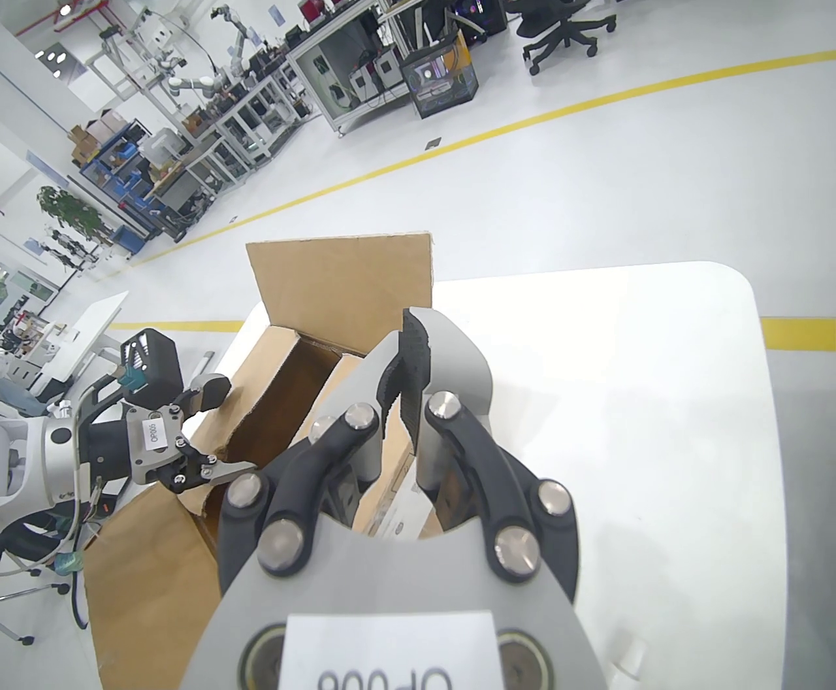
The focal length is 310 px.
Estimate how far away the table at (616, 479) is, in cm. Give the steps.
True size ≈ 39.3 cm
Edges: (598, 269), (629, 631)
Apparent size = √((629 - 598)² + (631 - 269)²) = 363 px
Depth = focal length × true size / apparent size = 310 × 39.3 / 363 = 33.6 cm
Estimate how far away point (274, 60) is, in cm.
373.8
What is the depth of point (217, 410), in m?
0.41
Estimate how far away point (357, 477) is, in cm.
8.5
